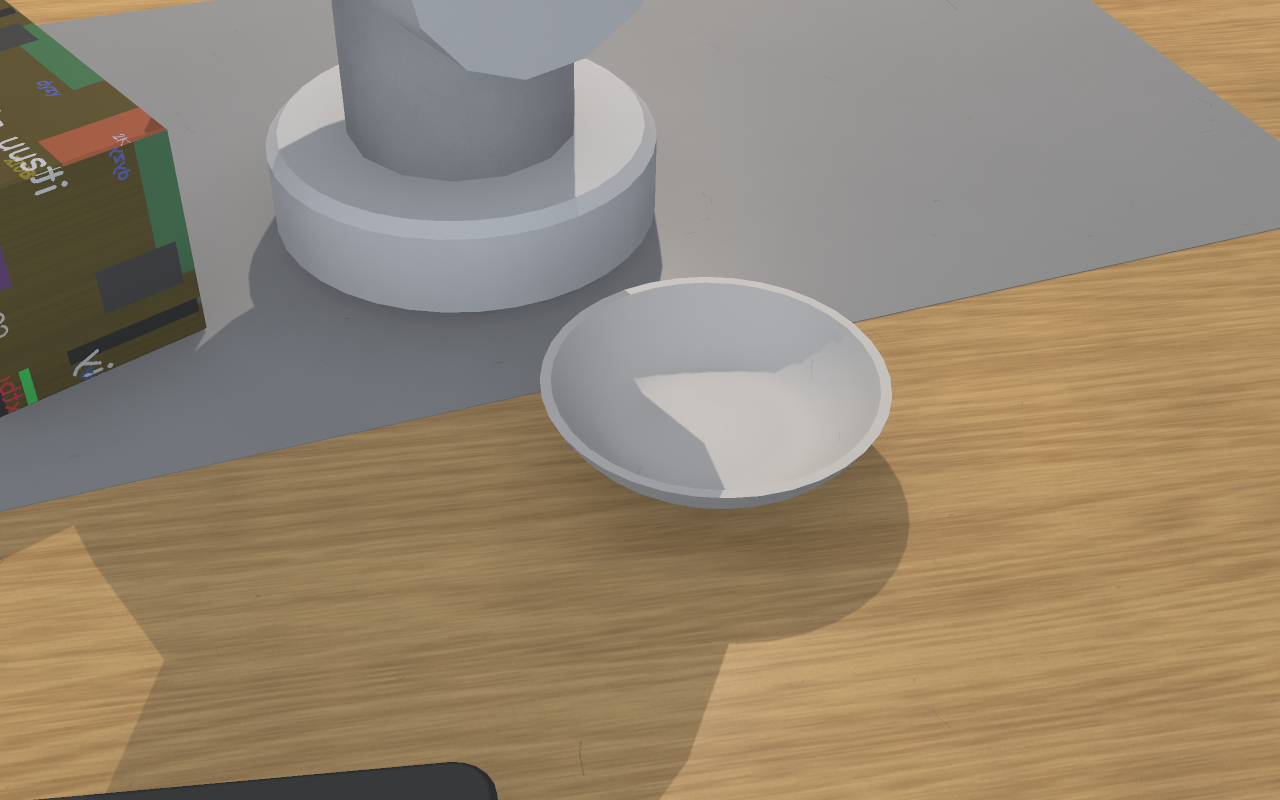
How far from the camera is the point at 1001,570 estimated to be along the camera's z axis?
0.41 metres

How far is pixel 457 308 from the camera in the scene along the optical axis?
48.6 centimetres

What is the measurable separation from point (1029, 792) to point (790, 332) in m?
0.16

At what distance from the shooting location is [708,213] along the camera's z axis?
54.1 centimetres

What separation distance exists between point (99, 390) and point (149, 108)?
169 mm

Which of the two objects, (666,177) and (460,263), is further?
(666,177)

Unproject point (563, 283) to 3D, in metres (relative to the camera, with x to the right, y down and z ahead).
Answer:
(-0.024, -0.037, 0.493)

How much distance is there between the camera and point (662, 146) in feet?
1.89

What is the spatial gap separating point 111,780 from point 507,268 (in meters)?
0.19

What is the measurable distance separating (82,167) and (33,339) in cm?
5.3

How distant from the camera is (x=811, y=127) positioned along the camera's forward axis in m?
0.59

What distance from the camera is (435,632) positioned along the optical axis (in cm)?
39.1

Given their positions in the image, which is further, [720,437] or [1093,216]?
[1093,216]

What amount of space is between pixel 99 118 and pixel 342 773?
20.7 centimetres

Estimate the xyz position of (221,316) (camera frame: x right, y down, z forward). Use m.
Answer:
(-0.131, -0.026, 0.490)

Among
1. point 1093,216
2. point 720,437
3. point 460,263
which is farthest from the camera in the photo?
point 1093,216

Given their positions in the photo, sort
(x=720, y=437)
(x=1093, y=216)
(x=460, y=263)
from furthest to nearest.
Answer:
(x=1093, y=216)
(x=460, y=263)
(x=720, y=437)

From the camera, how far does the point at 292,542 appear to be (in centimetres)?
41.5

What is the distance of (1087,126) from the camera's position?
1.940 feet

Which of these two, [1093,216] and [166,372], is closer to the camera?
[166,372]

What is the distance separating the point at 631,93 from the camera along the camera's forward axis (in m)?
0.53

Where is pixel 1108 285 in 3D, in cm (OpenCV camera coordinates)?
(15.3, -3.7, 51.2)

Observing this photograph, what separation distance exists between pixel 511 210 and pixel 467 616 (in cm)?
13.8
